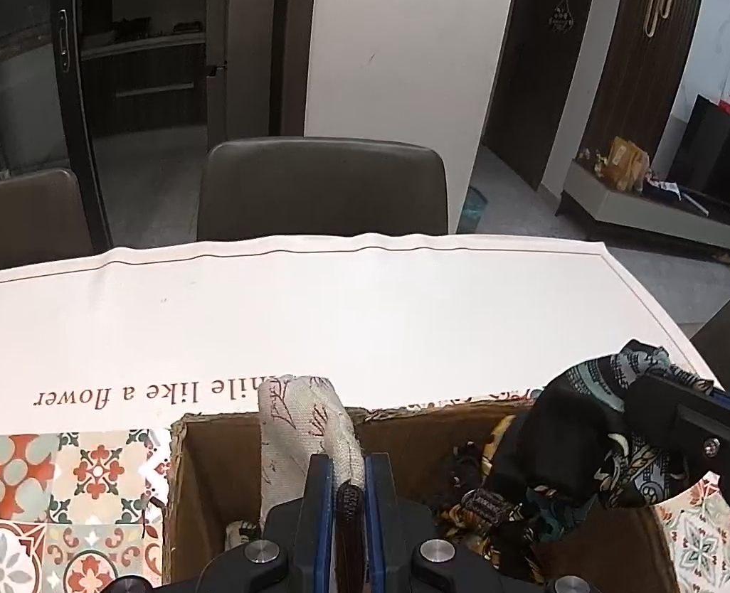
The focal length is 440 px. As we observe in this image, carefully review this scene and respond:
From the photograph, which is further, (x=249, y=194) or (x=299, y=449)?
(x=249, y=194)

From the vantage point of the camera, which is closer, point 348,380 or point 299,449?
point 299,449

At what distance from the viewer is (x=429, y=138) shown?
1395mm

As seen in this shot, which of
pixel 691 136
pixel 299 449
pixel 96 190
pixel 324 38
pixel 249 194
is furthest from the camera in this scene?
pixel 691 136

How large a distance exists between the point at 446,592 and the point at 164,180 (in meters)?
2.631

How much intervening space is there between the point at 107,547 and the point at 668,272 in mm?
3034

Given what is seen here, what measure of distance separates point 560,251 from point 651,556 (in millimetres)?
597

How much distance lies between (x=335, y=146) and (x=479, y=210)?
138.9 centimetres

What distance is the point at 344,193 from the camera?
0.635 meters

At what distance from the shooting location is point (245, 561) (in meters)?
0.069

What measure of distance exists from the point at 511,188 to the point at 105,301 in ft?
9.254

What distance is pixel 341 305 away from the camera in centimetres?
50.6

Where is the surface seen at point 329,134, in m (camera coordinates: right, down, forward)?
(-0.106, -0.517, 1.317)

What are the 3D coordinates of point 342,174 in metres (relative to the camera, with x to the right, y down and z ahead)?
(-0.032, -0.181, 0.630)

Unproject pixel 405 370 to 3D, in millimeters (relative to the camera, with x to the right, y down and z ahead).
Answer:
(41, 75, 437)

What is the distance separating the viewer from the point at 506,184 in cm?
287.5

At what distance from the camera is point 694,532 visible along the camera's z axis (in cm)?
30.8

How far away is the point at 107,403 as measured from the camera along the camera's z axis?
1.167 feet

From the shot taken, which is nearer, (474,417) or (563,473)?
(563,473)

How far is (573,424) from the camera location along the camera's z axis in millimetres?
128

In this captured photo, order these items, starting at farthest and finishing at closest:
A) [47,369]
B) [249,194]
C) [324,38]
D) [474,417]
[324,38], [249,194], [47,369], [474,417]

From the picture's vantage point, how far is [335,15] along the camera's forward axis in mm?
1075

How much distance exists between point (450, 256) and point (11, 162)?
1585mm
